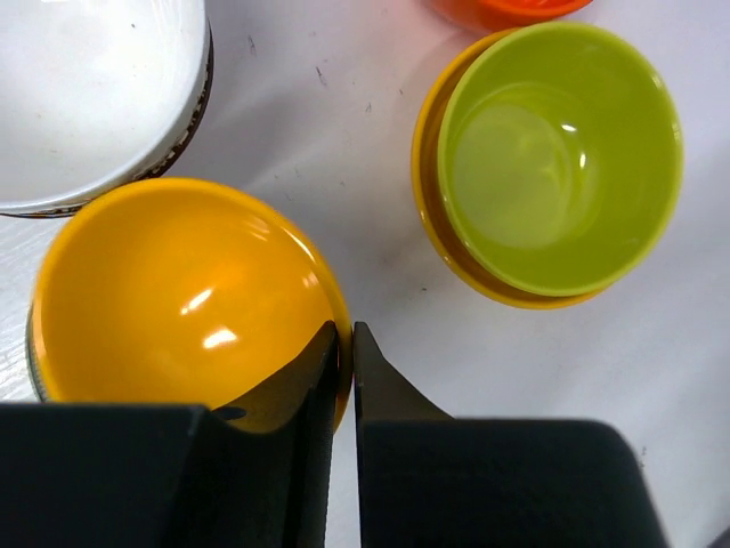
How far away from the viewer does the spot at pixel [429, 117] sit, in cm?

18.4 cm

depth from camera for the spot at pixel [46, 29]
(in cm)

15.5 cm

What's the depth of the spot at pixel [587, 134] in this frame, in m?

0.222 m

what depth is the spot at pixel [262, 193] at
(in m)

0.223 m

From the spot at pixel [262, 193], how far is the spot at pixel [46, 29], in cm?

10.2 cm

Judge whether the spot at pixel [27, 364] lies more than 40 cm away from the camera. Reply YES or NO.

NO

